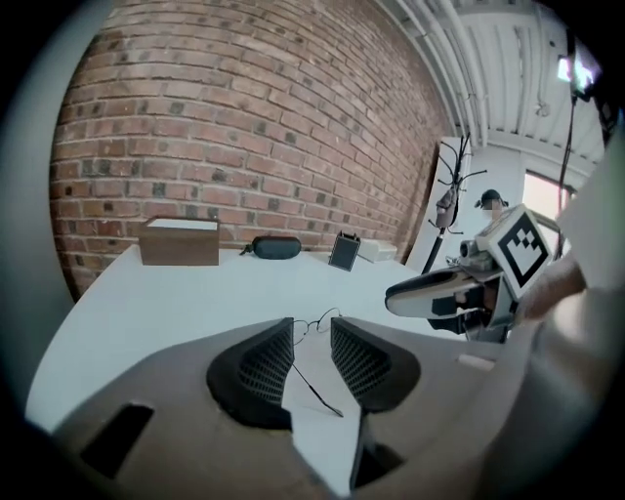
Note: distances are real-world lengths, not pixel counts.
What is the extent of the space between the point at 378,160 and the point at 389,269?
0.573 m

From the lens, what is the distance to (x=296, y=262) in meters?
0.500

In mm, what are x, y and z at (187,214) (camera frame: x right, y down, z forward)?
(-367, -95, 355)

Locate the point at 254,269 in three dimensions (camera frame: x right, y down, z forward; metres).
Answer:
(-0.160, 0.063, 0.389)

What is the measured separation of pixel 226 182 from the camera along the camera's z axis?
38.4 centimetres

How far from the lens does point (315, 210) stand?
0.597 m

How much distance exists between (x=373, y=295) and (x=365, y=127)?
72.6 centimetres

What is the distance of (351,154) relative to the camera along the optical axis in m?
0.581

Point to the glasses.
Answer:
[316, 323]

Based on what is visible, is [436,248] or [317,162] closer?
[317,162]

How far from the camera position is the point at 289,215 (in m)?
0.543

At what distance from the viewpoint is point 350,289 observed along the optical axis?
41.3 centimetres

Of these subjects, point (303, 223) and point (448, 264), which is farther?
point (448, 264)

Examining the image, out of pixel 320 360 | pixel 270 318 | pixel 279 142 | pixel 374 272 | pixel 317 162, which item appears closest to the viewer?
pixel 320 360

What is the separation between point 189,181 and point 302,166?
0.366 meters

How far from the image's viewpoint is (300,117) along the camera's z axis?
410 mm

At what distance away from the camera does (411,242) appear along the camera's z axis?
54.31 inches

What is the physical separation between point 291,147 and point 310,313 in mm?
504
